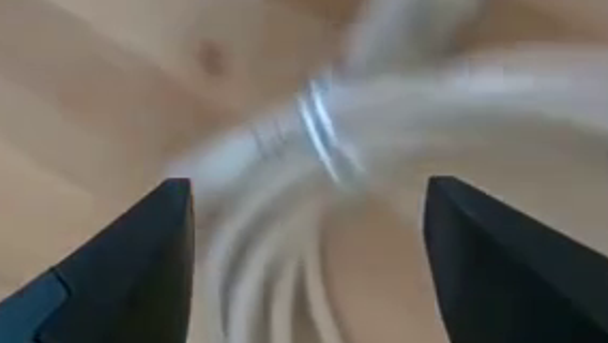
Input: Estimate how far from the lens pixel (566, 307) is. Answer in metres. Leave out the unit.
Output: 0.076
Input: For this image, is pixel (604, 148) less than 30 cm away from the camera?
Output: yes
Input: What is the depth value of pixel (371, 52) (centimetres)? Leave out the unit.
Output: 16.5
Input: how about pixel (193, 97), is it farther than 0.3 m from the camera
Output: no
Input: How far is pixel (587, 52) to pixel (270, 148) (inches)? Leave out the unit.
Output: 2.9
